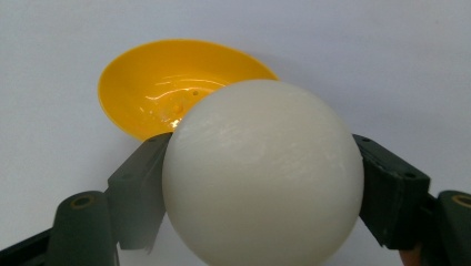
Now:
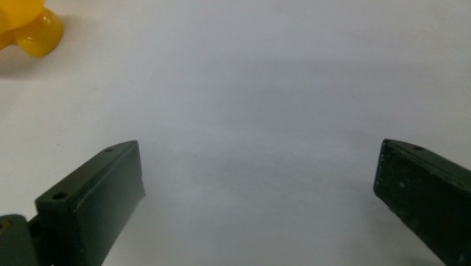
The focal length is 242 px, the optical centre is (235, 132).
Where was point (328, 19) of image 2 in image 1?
out of view
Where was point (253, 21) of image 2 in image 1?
out of view
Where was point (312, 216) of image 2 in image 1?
out of view
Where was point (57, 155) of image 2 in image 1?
out of view
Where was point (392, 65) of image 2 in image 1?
out of view
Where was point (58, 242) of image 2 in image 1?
on the gripper
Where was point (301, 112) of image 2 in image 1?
out of view
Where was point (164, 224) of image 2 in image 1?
out of view
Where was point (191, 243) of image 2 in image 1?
out of view
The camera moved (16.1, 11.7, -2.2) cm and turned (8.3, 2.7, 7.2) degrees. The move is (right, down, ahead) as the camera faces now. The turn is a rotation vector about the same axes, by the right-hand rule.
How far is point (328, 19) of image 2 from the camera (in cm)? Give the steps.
In image 1: out of view, so can't triangulate
Depth by eye ≈ 16.4 cm
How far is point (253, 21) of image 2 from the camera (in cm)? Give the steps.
In image 1: out of view, so can't triangulate
Depth by eye ≈ 17.5 cm
